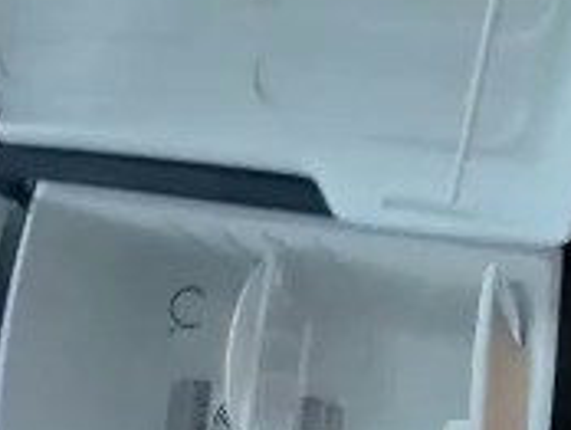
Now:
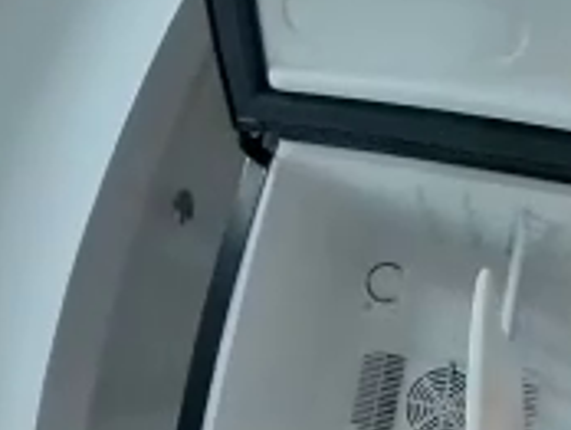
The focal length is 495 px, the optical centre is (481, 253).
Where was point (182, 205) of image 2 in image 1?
hidden
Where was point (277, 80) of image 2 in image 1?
[4, 134]
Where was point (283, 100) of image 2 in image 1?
[14, 151]
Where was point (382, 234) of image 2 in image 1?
[177, 261]
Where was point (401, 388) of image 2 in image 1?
[208, 415]
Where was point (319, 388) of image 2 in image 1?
[125, 417]
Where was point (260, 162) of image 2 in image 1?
[21, 203]
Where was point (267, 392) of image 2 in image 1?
[53, 425]
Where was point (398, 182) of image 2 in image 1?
[149, 216]
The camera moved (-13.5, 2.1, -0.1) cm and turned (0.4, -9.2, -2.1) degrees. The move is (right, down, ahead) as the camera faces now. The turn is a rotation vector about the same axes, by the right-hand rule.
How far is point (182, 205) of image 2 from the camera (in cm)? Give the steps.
In image 1: hidden, so can't triangulate
Depth ≈ 280.6 cm
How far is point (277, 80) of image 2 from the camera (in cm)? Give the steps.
In image 1: (4, 134)
Lens distortion: too large to triangulate
Depth ≈ 29.8 cm
